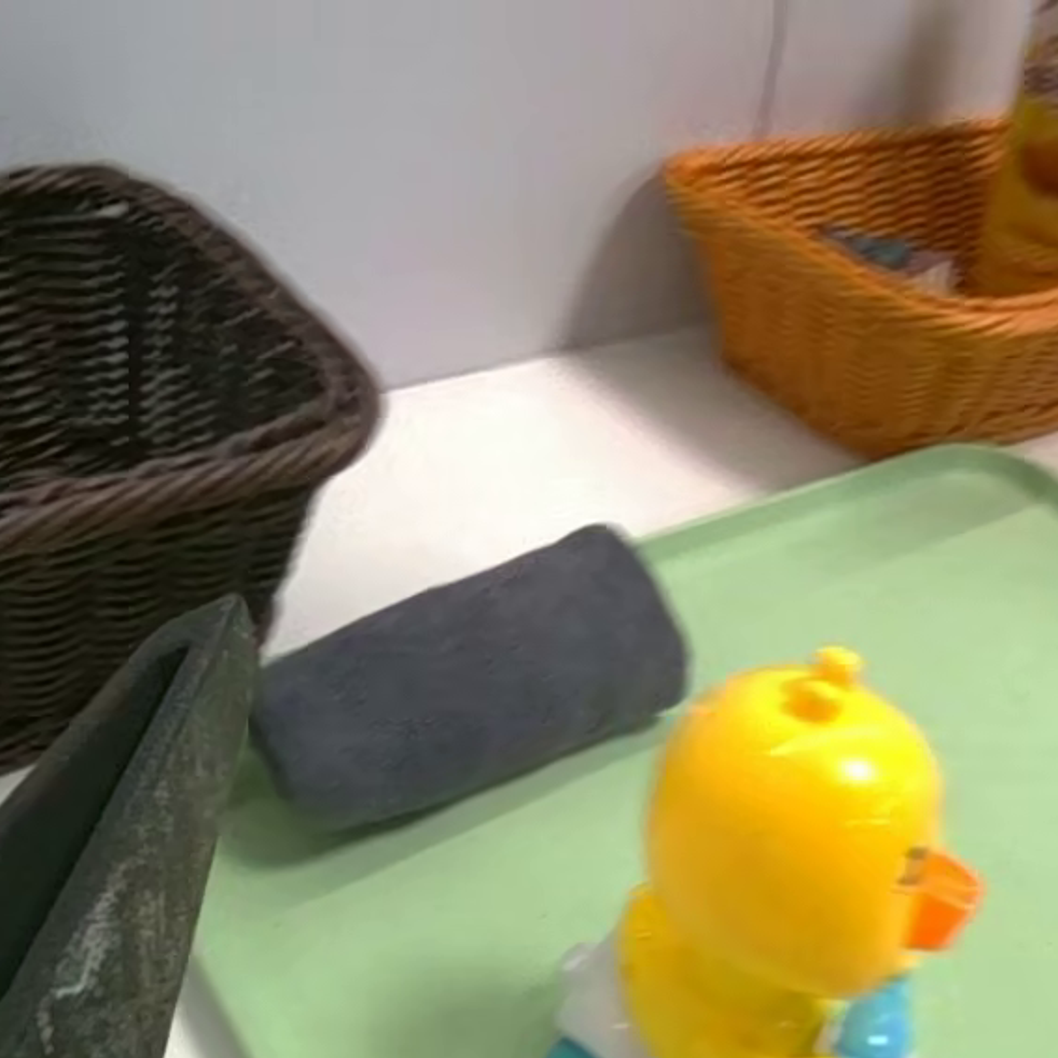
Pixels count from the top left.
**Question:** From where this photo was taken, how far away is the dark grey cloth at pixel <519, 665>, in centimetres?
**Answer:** 32 centimetres

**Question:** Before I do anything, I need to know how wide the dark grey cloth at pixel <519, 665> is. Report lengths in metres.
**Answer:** 0.05 metres

